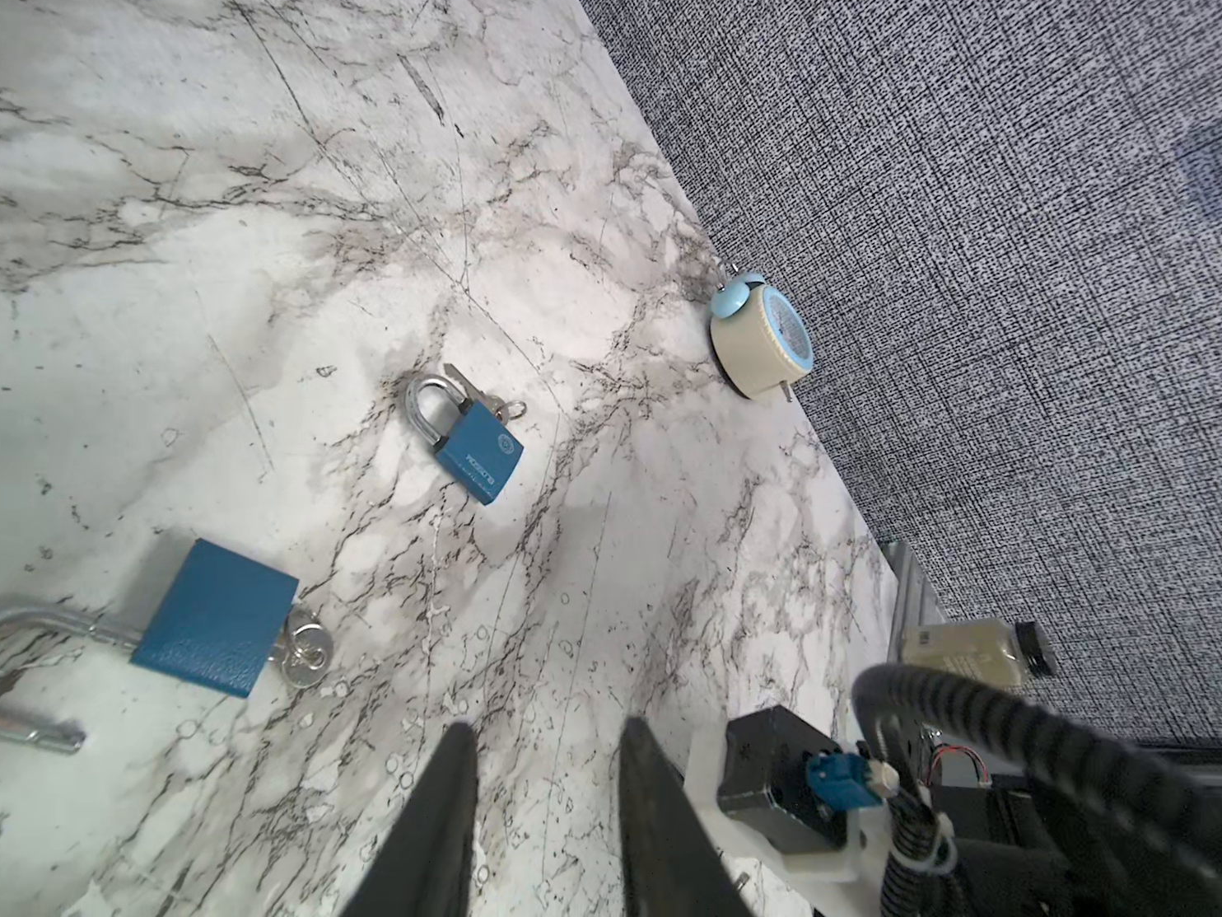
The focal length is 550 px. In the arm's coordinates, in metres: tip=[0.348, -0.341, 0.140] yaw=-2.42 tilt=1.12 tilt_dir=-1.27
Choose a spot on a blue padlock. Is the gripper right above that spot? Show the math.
Blue padlock: at (215, 617)
Where the gripper would land: (283, 758)
Offset right in the picture: about -0.032 m
Offset up in the picture: about 0.036 m
Picture right, in the arm's axes = (cos(yaw), sin(yaw)) = (cos(-2.42), sin(-2.42)) = (-0.751, -0.661)
Picture up, in the arm's axes = (-sin(yaw), cos(yaw)) = (0.661, -0.751)
Move = offset right * picture right + offset up * picture up = -0.032 * (-0.751, -0.661) + 0.036 * (0.661, -0.751) = (0.048, -0.006) m
Target = tip + move = (0.348, -0.341) + (0.048, -0.006) = (0.396, -0.347) m
Distance to move = sqrt(0.048^2 + (-0.006)^2) = 0.048 m
Lined up (within 0.02 m)? 0.048 >= 0.02, so no
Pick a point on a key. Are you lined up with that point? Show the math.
Key: at (308, 657)
Where the gripper would land: (283, 758)
Offset right in the picture: about 0.000 m
Offset up in the picture: about 0.028 m
Picture right, in the arm's axes = (cos(yaw), sin(yaw)) = (cos(-2.42), sin(-2.42)) = (-0.751, -0.661)
Picture up, in the arm's axes = (-sin(yaw), cos(yaw)) = (0.661, -0.751)
Move = offset right * picture right + offset up * picture up = 0.000 * (-0.751, -0.661) + 0.028 * (0.661, -0.751) = (0.019, -0.021) m
Target = tip + move = (0.348, -0.341) + (0.019, -0.021) = (0.367, -0.362) m
Distance to move = sqrt(0.019^2 + (-0.021)^2) = 0.028 m
Lined up (within 0.02 m)? 0.028 >= 0.02, so no
